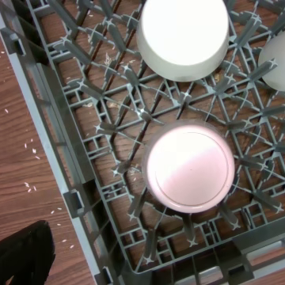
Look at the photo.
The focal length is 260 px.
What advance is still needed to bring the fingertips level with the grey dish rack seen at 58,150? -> 7.7 inches
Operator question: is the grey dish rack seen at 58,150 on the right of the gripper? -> no
